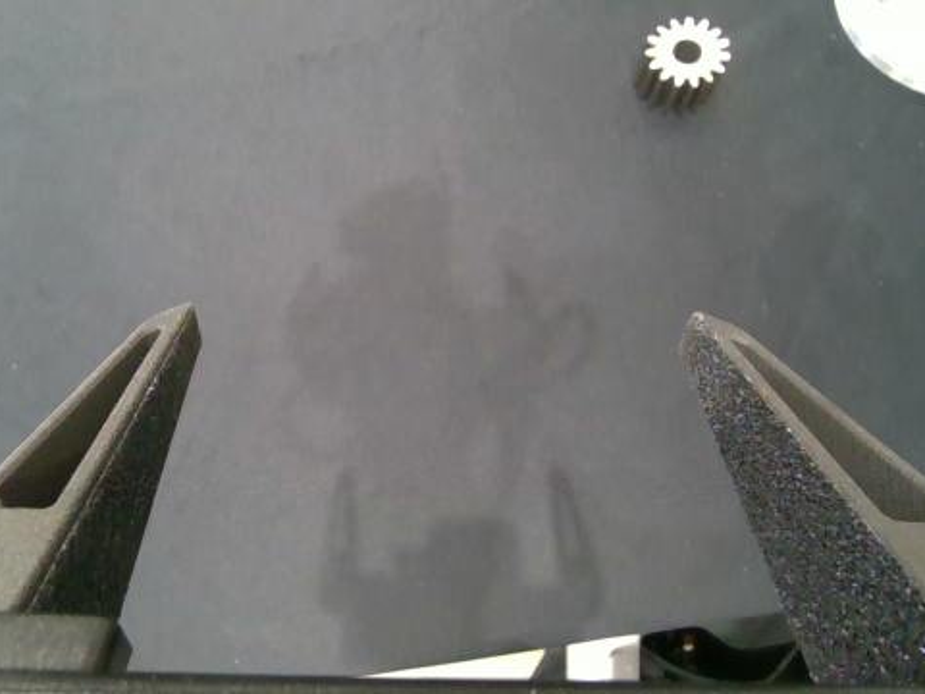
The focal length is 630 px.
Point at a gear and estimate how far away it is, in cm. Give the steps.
Position in the image: (687, 54)
Endpoints: (643, 51), (719, 75)
Size in the image = √((719 - 643)² + (75 - 51)²) = 80 px
Real size ≈ 4.1 cm
Distance from the camera = focal length × real size / size in the image = 630 × 4.1 / 80 = 32.3 cm
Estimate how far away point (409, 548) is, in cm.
31.6
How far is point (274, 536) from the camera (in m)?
0.325
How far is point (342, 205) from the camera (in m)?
0.362
